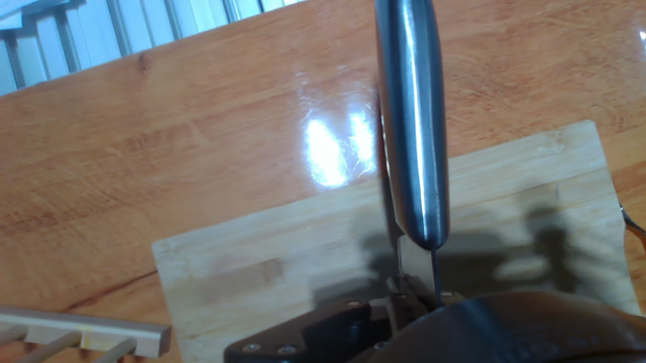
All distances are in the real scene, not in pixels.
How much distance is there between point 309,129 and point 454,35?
5.18 inches

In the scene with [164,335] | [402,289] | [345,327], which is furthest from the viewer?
[164,335]

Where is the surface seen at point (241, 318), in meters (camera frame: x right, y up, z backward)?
(-0.065, -0.099, -0.337)

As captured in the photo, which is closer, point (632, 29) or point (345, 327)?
point (345, 327)

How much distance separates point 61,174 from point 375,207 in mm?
251

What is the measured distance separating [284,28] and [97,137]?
17.1 cm

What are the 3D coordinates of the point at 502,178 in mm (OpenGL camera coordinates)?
(124, 3, -328)

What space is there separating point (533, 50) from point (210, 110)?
251mm

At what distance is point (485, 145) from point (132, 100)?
27.6cm

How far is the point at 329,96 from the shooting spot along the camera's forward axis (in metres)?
0.35

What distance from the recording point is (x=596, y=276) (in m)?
0.32

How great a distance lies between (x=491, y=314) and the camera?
3.54 inches

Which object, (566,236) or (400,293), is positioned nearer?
(400,293)

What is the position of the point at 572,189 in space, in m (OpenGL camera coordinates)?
(0.173, -0.004, -0.325)

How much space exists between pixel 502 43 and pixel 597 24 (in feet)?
0.23

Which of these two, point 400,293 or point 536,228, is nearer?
point 400,293

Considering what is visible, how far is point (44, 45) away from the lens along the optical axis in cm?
36.5

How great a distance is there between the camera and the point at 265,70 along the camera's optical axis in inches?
14.03

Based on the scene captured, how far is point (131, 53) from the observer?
1.192ft

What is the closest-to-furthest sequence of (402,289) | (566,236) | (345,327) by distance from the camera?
(345,327)
(402,289)
(566,236)

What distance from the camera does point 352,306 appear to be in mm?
136

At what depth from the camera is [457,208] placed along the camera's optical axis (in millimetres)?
330

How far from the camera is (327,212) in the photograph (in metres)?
0.33
